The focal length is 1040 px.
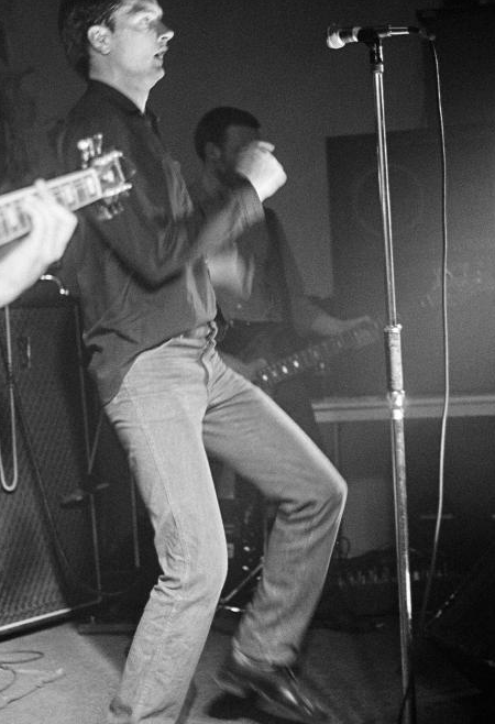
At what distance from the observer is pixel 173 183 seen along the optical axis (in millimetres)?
2399

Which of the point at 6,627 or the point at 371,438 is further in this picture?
the point at 371,438

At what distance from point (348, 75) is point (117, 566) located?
273 centimetres

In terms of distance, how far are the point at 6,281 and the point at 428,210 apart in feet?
7.93

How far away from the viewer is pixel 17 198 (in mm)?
2063

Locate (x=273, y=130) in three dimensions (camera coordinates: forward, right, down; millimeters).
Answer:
(5372, 134, -1200)

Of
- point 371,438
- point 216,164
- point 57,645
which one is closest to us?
point 57,645

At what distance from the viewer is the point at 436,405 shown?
13.1ft

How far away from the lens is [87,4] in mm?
2420

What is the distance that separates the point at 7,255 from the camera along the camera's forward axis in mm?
2088

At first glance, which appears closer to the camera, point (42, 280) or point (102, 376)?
point (102, 376)

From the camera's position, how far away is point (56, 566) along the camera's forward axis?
13.6 ft

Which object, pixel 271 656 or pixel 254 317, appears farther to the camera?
pixel 254 317

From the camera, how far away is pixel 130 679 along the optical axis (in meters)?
2.19

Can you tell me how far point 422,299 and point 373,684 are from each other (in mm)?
1698

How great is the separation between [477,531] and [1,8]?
11.4 ft

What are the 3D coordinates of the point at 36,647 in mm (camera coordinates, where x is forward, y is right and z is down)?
(3754, -763, 1034)

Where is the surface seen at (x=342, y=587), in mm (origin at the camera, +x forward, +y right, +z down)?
(3890, 359, 848)

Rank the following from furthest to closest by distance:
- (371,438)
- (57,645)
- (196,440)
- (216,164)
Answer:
1. (371,438)
2. (216,164)
3. (57,645)
4. (196,440)

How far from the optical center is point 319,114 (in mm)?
5357

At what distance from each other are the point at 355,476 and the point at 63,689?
2.23 meters

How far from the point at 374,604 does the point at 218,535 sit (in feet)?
5.84

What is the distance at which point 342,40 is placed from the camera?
7.72ft
